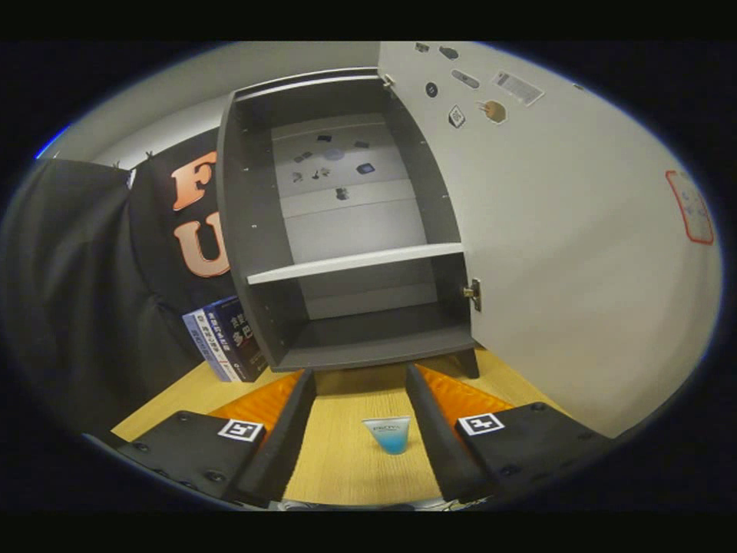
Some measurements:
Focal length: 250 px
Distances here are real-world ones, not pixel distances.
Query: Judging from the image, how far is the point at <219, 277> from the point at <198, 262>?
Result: approximately 0.138 m
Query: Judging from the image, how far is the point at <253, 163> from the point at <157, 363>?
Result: approximately 1.124 m
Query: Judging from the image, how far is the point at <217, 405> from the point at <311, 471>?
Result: approximately 0.381 m
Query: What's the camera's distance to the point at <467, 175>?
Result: approximately 0.349 m
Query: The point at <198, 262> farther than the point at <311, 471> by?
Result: approximately 0.662 m
